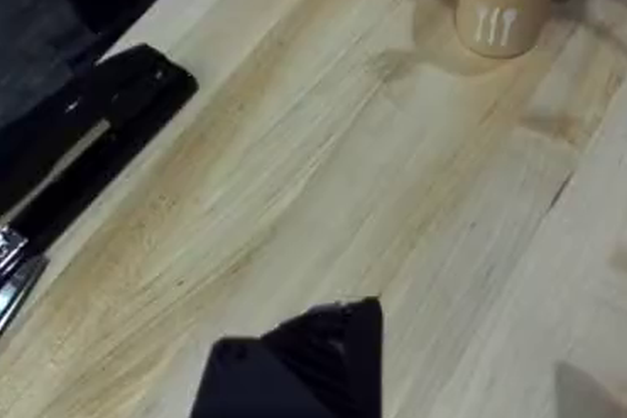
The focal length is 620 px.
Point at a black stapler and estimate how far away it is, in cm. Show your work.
Position in the image: (4, 202)
Endpoints: (22, 117), (94, 198)
Apparent size = sqrt((94 - 22)^2 + (198 - 117)^2) = 108 px
True size: about 6.1 cm
Distance = focal length * true size / apparent size = 620 * 6.1 / 108 = 35.0 cm
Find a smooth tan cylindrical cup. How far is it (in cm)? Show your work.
Position in the image: (502, 7)
Endpoints: (457, 11), (550, 11)
Apparent size = 550 - 457 = 93 px
True size: about 5.9 cm
Distance = focal length * true size / apparent size = 620 * 5.9 / 93 = 39.3 cm
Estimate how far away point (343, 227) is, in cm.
37.3
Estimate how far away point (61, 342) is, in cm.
35.0
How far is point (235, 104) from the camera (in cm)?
41.0
